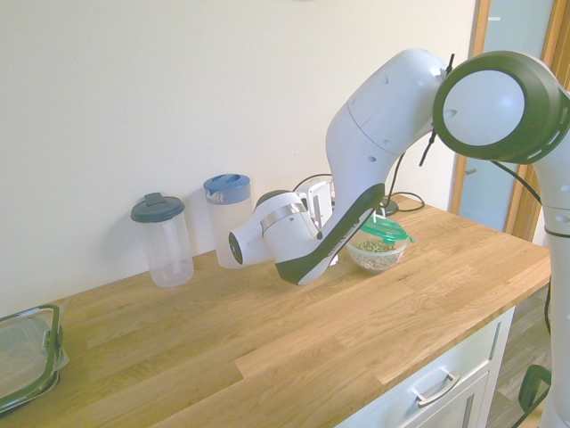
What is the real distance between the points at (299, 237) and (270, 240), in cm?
5.9
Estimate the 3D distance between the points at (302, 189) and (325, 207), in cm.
6.9
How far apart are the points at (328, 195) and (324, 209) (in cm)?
3.4
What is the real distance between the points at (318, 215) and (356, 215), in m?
0.282
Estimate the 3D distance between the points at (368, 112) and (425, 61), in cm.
8.5
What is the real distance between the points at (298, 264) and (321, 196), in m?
0.244
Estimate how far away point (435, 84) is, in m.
0.409
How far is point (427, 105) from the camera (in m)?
0.419
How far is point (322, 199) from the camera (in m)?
0.801
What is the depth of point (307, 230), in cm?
62.5
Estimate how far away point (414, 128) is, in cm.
44.1
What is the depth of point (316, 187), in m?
0.783
